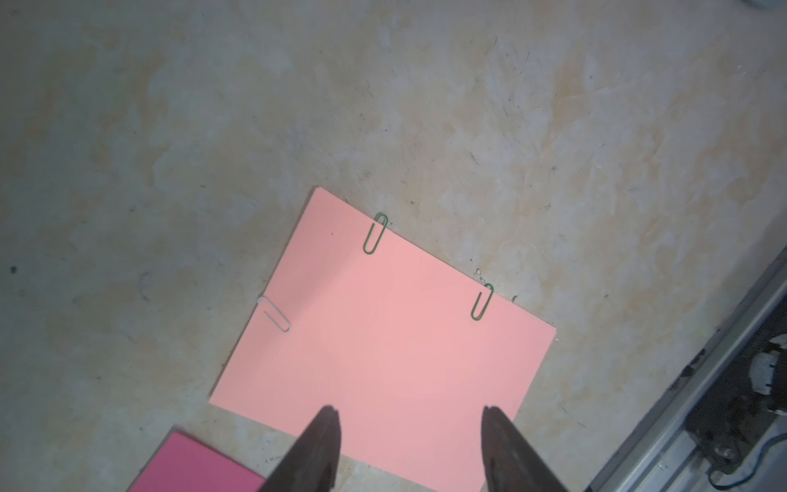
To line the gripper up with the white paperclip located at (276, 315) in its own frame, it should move 81 mm left and 21 mm down.
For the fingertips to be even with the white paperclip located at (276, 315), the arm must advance 80 mm.
